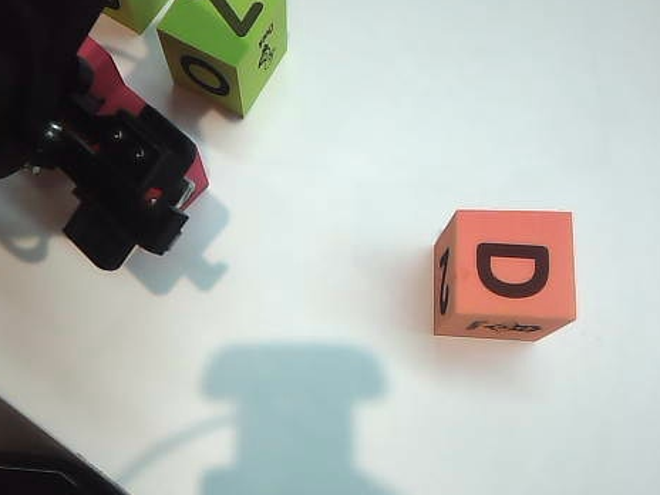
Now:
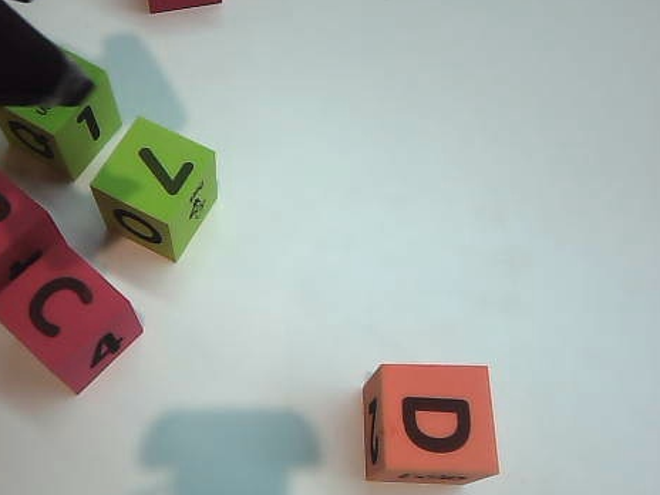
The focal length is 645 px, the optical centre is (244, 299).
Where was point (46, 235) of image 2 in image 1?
[113, 83]
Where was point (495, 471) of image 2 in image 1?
[573, 317]
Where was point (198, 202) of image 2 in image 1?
[267, 49]
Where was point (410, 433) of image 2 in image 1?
[483, 278]
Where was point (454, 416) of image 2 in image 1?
[532, 262]
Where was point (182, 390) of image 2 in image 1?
[249, 244]
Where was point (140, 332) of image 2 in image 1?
[207, 185]
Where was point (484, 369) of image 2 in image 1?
[567, 215]
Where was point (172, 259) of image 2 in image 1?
[240, 115]
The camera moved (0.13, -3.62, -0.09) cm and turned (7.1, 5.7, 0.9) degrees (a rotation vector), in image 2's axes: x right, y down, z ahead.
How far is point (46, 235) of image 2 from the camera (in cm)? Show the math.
Match in image 1: (113, 83)
Lens distortion: small
Without the rotation = (113, 83) rotated by (-7.1, -5.7, -0.9) degrees = (47, 167)
Parallax in y = 167 − 235 = -68 px
Pixels from centre = 167 − 299 = -132 px
Depth = (focal length × move down − pixels from centre × move ahead) ÷ parallax = (645 × (-3.62) − (-132) × (-0.09)) ÷ (-68) = (-2334.9 − 11.88) ÷ (-68) = -2346.78 ÷ (-68) = 34.5 cm
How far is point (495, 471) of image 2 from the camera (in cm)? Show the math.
Match in image 1: (573, 317)
Lens distortion: small
Without the rotation = (573, 317) rotated by (-7.1, -5.7, -0.9) degrees = (500, 391)
Parallax in y = 391 − 471 = -80 px
Pixels from centre = 391 − 299 = 92 px
Depth = (focal length × move down − pixels from centre × move ahead) ÷ parallax = (645 × (-3.62) − 92 × (-0.09)) ÷ (-80) = (-2334.9 − (-8.28)) ÷ (-80) = -2326.62 ÷ (-80) = 29.1 cm
